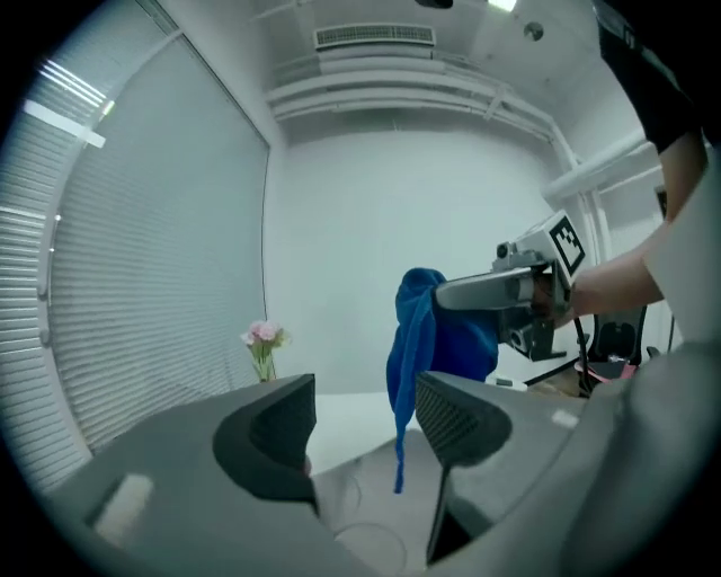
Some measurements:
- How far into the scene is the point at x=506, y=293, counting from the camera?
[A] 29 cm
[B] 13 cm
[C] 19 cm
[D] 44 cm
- [B]
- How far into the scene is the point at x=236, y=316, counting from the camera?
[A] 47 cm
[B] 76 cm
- [B]
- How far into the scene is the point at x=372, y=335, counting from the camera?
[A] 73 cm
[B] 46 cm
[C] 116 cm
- [C]
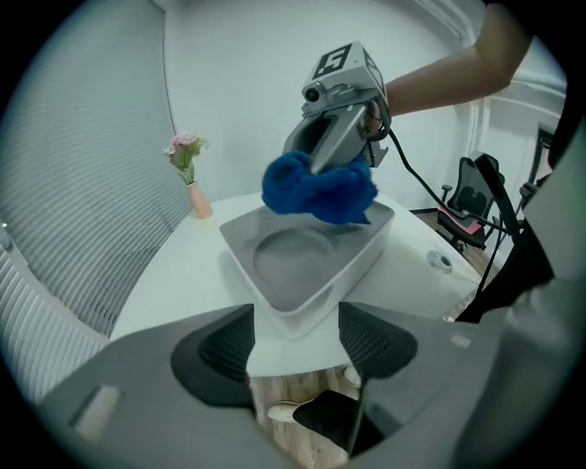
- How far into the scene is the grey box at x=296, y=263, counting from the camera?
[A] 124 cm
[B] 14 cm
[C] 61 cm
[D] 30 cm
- [B]
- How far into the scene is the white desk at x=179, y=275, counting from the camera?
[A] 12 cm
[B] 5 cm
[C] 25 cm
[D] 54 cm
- [C]
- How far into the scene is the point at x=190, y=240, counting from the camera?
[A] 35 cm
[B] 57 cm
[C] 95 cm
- [A]
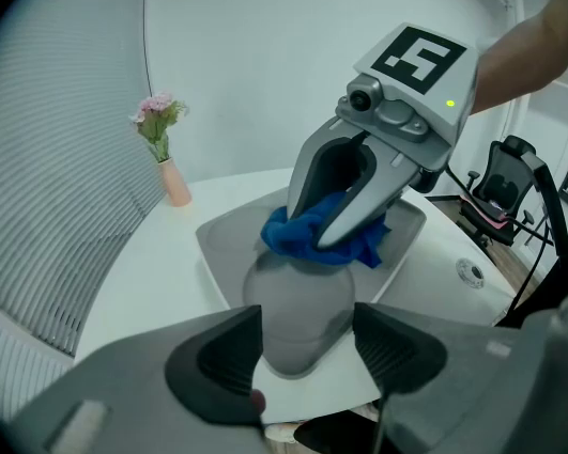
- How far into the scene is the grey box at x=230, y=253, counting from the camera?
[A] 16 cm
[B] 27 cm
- [A]
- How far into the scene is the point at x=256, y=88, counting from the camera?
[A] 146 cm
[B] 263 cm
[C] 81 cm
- [C]
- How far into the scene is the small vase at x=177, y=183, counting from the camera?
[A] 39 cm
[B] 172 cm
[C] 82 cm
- [A]
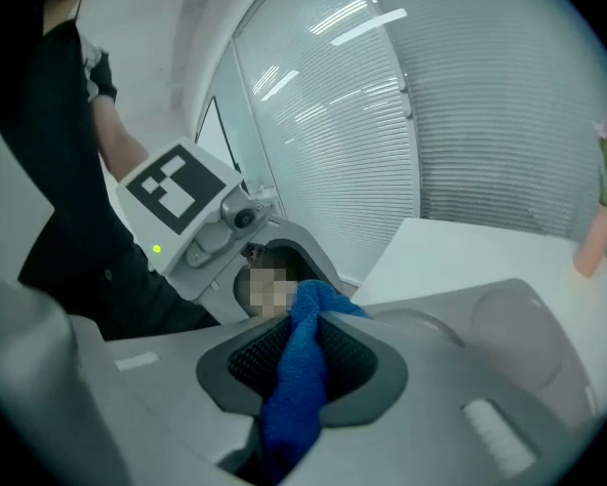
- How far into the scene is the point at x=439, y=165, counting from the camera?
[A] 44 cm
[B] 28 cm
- [A]
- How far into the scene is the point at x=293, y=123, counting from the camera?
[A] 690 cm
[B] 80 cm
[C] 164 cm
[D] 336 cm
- [B]
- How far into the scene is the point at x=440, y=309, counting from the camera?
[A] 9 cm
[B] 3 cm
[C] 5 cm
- [A]
